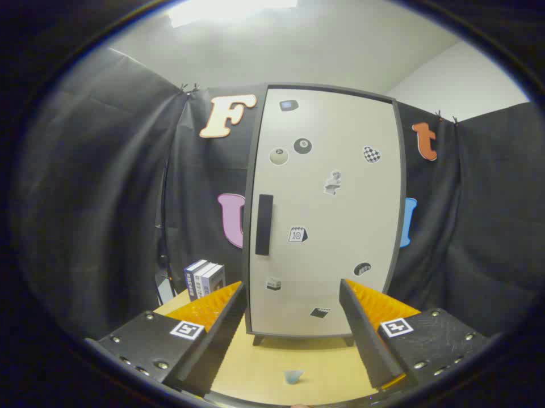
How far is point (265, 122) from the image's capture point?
0.40 metres

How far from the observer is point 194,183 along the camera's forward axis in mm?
879

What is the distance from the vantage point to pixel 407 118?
0.76 m

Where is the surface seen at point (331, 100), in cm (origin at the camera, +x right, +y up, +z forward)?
(13.8, 30.6, 38.5)

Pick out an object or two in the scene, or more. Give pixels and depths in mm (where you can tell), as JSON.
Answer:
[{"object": "dark vertical handle", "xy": [263, 225], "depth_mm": 386}, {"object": "cabinet", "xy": [325, 216], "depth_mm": 382}, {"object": "small pale blue scrap", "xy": [292, 376]}]

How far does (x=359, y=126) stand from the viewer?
378mm

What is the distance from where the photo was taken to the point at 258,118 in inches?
15.60

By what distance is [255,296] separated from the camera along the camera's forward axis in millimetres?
396

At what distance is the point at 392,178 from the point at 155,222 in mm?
1118

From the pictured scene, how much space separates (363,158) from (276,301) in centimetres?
43.6

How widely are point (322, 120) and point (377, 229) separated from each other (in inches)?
12.54

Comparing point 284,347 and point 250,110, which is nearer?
point 284,347

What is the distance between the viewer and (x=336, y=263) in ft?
1.24

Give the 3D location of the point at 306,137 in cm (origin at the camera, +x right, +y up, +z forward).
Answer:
(7.2, 17.0, 38.7)

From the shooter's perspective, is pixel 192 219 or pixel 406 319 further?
pixel 192 219

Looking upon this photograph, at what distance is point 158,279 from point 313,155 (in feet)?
3.88

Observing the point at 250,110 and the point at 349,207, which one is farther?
the point at 250,110

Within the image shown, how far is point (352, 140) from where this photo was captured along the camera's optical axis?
37.9 cm
